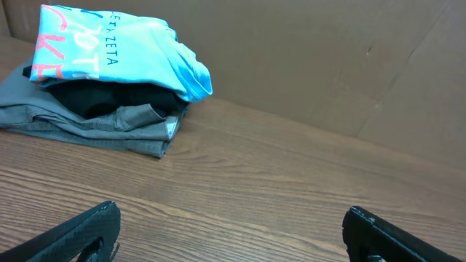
Prompt: I need to point straight at the cloth at pixel column 105, row 46. How much left/right, how much up/down?
A: left: 18.6 cm / down: 3.3 cm
B: left: 18.6 cm / up: 3.3 cm
C: right: 18.6 cm / up: 3.3 cm
D: right: 18.6 cm / down: 3.3 cm
Response: B

Prompt: Looking at this photo, what's the depth of the cloth at pixel column 105, row 46?
A: 85.6 cm
B: 34.3 cm
C: 54.2 cm
Response: B

